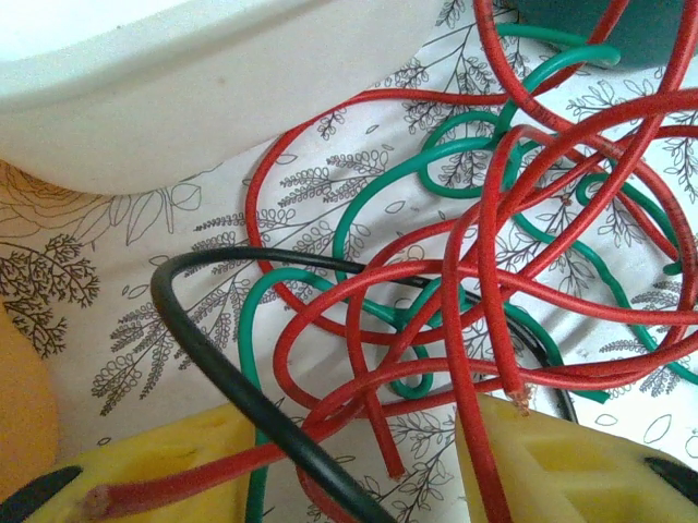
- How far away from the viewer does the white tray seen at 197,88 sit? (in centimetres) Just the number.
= 8.1
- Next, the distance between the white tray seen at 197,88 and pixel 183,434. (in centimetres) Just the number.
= 6.4
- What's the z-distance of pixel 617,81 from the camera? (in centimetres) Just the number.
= 14.7
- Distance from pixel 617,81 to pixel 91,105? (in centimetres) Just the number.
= 16.1
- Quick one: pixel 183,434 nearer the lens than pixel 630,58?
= Yes.
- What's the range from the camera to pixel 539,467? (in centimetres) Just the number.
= 6.2
